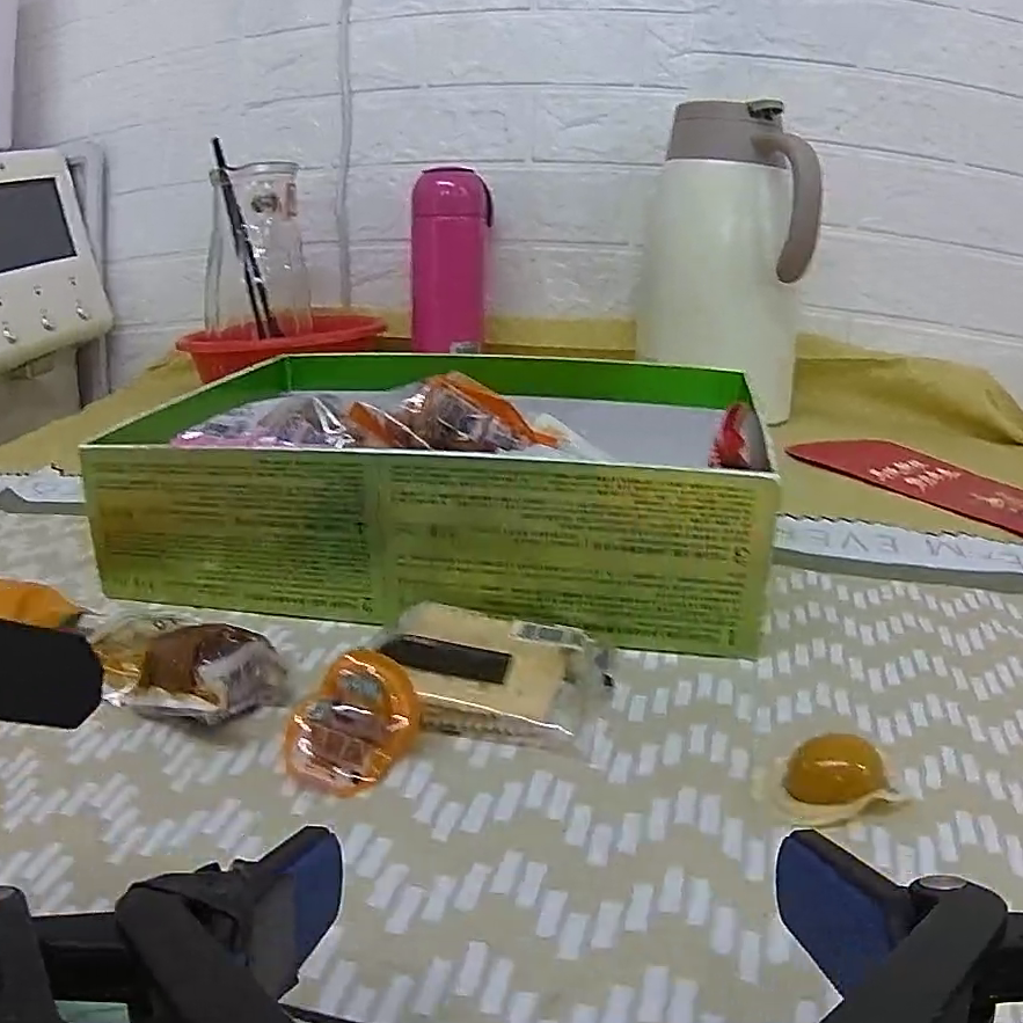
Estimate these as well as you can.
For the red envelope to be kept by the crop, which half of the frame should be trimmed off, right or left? left
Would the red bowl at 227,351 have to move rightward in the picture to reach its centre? yes
